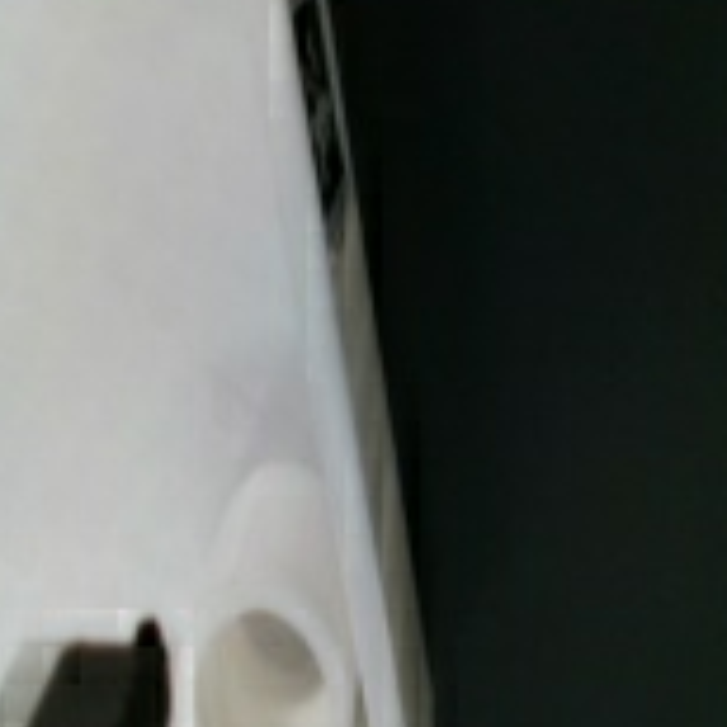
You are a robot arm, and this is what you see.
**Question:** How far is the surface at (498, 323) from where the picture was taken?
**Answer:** The camera is 5.9 inches from the surface at (498, 323).

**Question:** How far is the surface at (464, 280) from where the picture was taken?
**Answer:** The camera is 5.9 inches from the surface at (464, 280).

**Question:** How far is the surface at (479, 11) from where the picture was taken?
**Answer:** The camera is 5.4 inches from the surface at (479, 11).

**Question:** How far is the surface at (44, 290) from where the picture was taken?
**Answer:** The camera is 6.4 inches from the surface at (44, 290).

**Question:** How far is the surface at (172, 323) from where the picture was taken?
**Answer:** The camera is 6.3 inches from the surface at (172, 323).

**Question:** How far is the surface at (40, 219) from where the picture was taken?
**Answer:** The camera is 6.2 inches from the surface at (40, 219).

